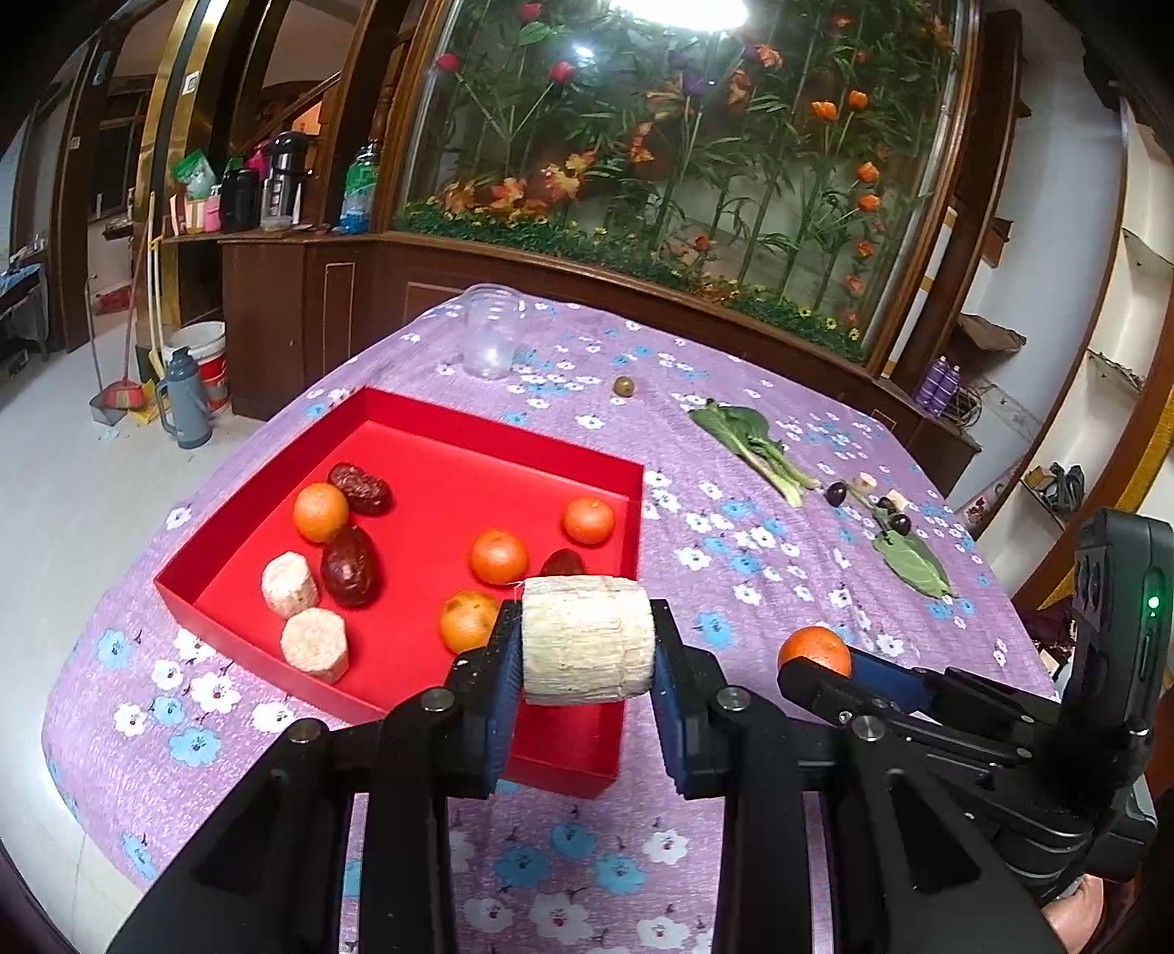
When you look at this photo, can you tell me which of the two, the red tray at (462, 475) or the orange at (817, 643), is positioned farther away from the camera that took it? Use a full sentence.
Comparing how far the red tray at (462, 475) and the orange at (817, 643) are from the camera, the farther is the red tray.
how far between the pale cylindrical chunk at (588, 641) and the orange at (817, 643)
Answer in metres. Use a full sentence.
The straight-line distance between the pale cylindrical chunk at (588, 641) and the orange at (817, 643) is 0.119 m.
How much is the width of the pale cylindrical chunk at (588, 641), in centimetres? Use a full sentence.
Edge to edge, the pale cylindrical chunk at (588, 641) spans 3.0 cm.
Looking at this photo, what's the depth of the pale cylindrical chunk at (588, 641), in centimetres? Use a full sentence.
From the viewpoint of this photo, the pale cylindrical chunk at (588, 641) is 9.7 cm away.
